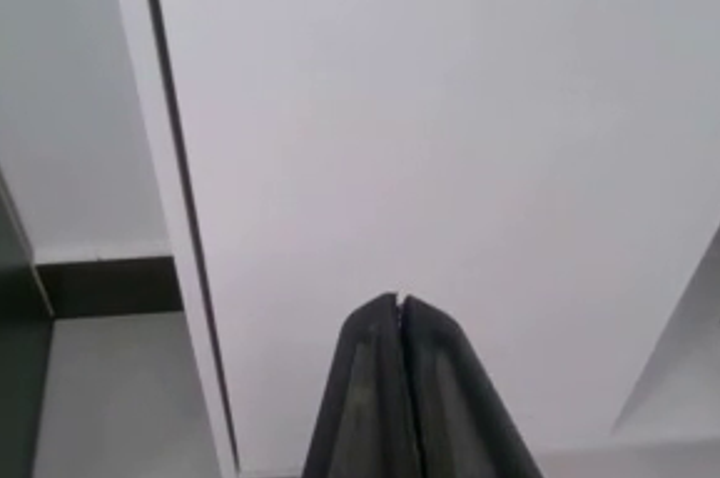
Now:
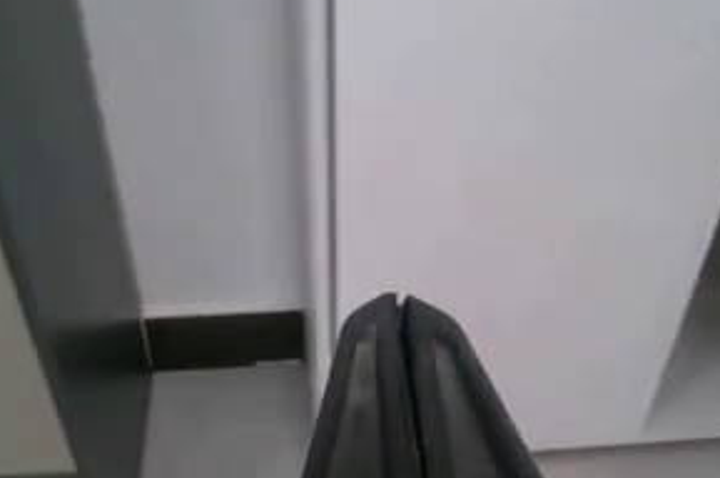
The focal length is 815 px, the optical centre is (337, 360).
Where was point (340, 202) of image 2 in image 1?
[205, 206]
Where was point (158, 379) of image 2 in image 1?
[61, 328]
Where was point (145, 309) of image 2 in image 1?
[35, 254]
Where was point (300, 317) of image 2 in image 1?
hidden
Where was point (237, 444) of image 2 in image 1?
[149, 411]
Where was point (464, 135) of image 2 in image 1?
[373, 120]
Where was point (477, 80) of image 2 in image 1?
[387, 47]
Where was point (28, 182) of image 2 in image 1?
out of view
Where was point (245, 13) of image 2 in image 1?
out of view
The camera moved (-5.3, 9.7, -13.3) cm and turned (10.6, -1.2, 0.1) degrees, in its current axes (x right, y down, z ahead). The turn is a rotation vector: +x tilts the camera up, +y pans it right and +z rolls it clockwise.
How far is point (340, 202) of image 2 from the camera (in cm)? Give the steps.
In image 1: (205, 206)
Lens distortion: small
With the camera's turn undone = (205, 206) rotated by (-10.6, 1.2, -0.1) degrees = (225, 359)
Shift in y = 359 - 202 = 157 px
Pixels from centre = 359 - 360 = -1 px
Depth = (focal length · move down - pixels from centre · move ahead) / shift = (815 · 9.7 - (-1) · (-13.3)) / 157 = (7905.5 - 13.3) / 157 = 7892.2 / 157 = 50.3 cm
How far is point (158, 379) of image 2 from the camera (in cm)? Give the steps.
In image 1: (61, 328)
Lens distortion: small
With the camera's turn undone = (61, 328) rotated by (-10.6, 1.2, -0.1) degrees = (77, 480)
Shift in y = 480 - 379 = 101 px
Pixels from centre = 480 - 360 = 120 px
Depth = (focal length · move down - pixels from centre · move ahead) / shift = (815 · 9.7 - 120 · (-13.3)) / 101 = (7905.5 - (-1596)) / 101 = 9501.5 / 101 = 94.1 cm
